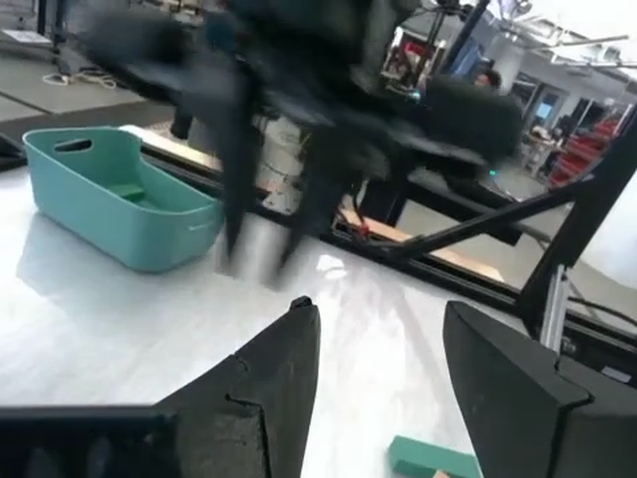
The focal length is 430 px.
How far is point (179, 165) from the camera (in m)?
0.69
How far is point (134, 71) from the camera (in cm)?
17.2
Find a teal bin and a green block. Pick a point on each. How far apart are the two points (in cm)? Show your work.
Teal bin: pixel (106, 194), depth ≈ 41.0 cm
Green block: pixel (418, 458), depth ≈ 33.6 cm
Gap in the image plane ≈ 35.9 cm
Depth gap = 41.0 - 33.6 = 7.4 cm
Total distance = √(gap in the image plane² + depth gap²) = √(35.9² + 7.4²) = 36.7 cm
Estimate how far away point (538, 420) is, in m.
0.07
